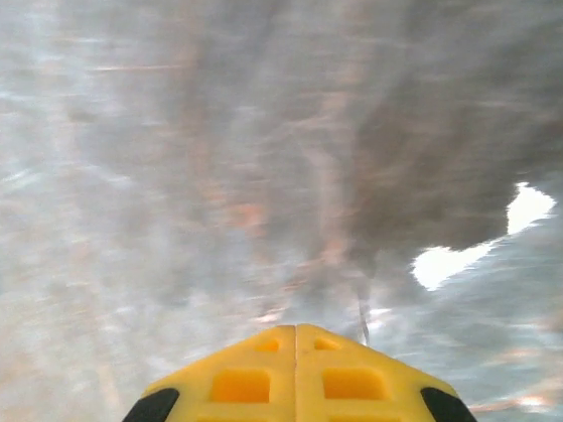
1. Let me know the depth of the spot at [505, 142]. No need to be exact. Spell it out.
seven centimetres
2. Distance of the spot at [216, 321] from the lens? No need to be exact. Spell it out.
sixteen centimetres
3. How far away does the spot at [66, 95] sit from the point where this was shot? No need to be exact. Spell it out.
twelve centimetres
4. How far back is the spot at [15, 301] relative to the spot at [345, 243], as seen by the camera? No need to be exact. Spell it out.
fifteen centimetres
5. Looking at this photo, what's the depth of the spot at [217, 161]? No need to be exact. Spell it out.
eleven centimetres
